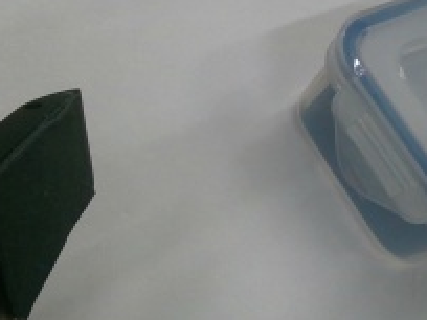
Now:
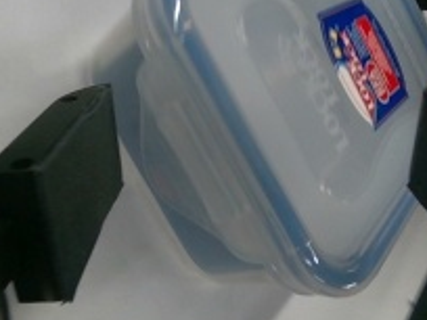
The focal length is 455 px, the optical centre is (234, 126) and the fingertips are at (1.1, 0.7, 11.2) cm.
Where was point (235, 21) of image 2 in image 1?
[395, 63]
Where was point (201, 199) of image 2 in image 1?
[381, 182]
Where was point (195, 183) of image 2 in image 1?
[375, 170]
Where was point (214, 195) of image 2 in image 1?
[389, 177]
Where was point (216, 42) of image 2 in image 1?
[382, 78]
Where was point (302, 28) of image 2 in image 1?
out of view
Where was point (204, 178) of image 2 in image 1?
[380, 166]
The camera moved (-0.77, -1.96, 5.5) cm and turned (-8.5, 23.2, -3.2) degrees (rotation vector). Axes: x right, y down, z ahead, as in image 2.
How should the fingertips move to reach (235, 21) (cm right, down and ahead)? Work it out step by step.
Same point in image 1: (395, 63)
Lens distortion: small
Corrected for the turn = (395, 63) rotated by (8.5, -23.2, 3.2) degrees = (211, 1)
Shift in x = 211 − 235 = -24 px
Pixels from centre = 211 − 234 = -23 px
Depth = (focal length × move right − pixels from centre × move ahead) ÷ shift = (455 × (-0.77) − (-23) × 5.5) ÷ (-24) = (-350.35 − (-126.5)) ÷ (-24) = -223.85 ÷ (-24) = 9.3 cm
Right of the camera = (x − centre x) × depth ÷ focal length = (235 − 234) × 9.3 ÷ 455 = 0.0 cm
Down from the camera = (y − centre y) × depth ÷ focal length = (21 − 126) × 9.3 ÷ 455 = -2.1 cm
From the fingertips = (right, down, depth) − fingertips = (0.0, -2.1, 9.3) − (1.1, 0.7, 11.2) = (-1.1, -2.8, -1.9) cm
Would closing now pinch that exact spot? no
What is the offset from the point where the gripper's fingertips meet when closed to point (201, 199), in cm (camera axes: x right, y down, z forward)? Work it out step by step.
Same point in image 1: (381, 182)
Lens distortion: small
Corrected for the turn = (381, 182) rotated by (8.5, -23.2, 3.2) degrees = (190, 115)
Shift in y = 115 − 199 = -84 px
Pixels from centre = 115 − 126 = -11 px
Depth = (focal length × move down − pixels from centre × move ahead) ÷ shift = (455 × (-1.96) − (-11) × 5.5) ÷ (-84) = (-891.8 − (-60.5)) ÷ (-84) = -831.3 ÷ (-84) = 9.9 cm
Right of the camera = (x − centre x) × depth ÷ focal length = (201 − 234) × 9.9 ÷ 455 = -0.7 cm
Down from the camera = (y − centre y) × depth ÷ focal length = (199 − 126) × 9.9 ÷ 455 = 1.6 cm
From the fingertips = (right, down, depth) − fingertips = (-0.7, 1.6, 9.9) − (1.1, 0.7, 11.2) = (-1.8, 0.9, -1.3) cm
Would closing now pinch that exact spot? yes
